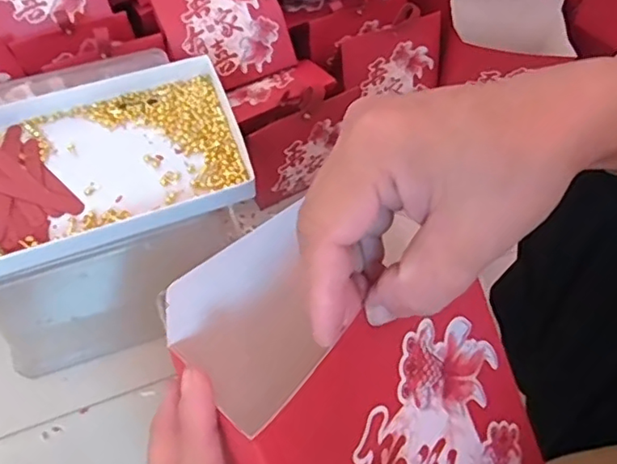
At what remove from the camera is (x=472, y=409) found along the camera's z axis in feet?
0.93

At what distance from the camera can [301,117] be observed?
2.267 feet

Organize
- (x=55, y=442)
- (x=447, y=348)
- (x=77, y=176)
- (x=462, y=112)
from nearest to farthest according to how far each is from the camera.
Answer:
1. (x=462, y=112)
2. (x=447, y=348)
3. (x=77, y=176)
4. (x=55, y=442)

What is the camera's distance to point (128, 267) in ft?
2.41

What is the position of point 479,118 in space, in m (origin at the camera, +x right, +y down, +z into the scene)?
(0.058, -0.039, 0.191)

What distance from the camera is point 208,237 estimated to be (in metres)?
0.76

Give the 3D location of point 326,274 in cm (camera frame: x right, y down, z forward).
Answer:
(0.6, 1.4, 19.8)

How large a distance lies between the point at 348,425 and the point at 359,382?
0.63 inches

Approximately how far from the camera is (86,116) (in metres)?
0.61

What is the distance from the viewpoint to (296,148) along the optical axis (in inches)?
28.34

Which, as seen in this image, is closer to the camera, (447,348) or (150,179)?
(447,348)

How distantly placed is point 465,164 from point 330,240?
0.169ft

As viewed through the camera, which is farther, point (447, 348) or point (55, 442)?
point (55, 442)

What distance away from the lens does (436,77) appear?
822 millimetres

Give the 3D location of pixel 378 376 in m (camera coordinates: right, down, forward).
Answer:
(0.029, 0.058, 0.240)

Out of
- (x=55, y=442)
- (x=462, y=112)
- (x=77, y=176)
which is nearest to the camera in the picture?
(x=462, y=112)

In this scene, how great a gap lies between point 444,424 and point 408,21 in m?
0.60

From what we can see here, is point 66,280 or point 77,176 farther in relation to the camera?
point 66,280

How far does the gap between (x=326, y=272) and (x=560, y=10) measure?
0.72m

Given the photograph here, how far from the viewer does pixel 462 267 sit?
0.662 ft

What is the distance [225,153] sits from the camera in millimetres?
594

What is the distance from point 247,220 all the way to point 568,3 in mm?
529

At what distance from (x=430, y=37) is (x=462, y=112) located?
638mm
